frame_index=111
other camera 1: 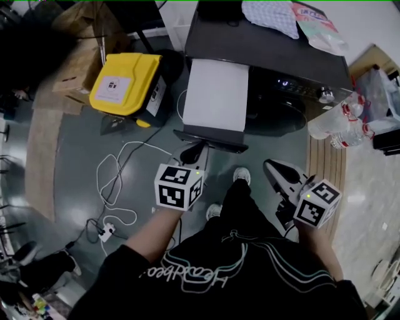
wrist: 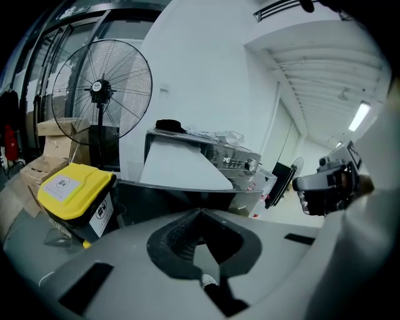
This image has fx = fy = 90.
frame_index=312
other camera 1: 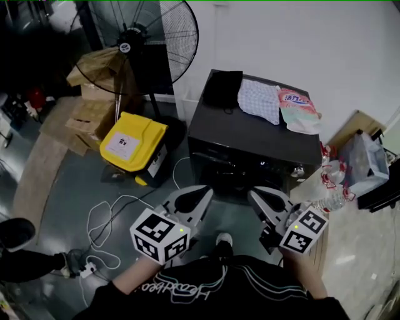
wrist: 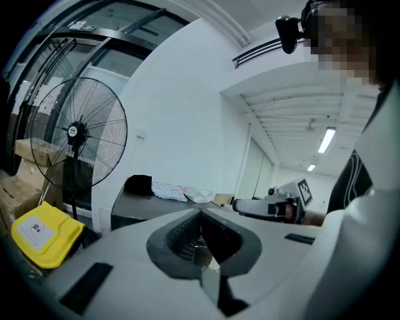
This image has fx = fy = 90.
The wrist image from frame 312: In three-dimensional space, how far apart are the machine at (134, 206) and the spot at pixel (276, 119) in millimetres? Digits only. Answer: 2811
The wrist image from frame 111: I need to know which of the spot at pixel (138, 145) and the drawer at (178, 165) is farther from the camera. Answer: spot at pixel (138, 145)
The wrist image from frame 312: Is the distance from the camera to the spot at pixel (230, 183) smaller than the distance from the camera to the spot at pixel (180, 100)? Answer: No.
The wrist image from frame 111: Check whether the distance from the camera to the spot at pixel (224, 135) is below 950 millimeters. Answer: Yes.
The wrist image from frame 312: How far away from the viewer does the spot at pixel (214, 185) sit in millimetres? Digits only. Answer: 1532
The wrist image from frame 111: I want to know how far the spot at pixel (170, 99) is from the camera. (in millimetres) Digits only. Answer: 852
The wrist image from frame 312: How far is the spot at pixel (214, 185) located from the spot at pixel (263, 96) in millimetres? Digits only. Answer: 1934
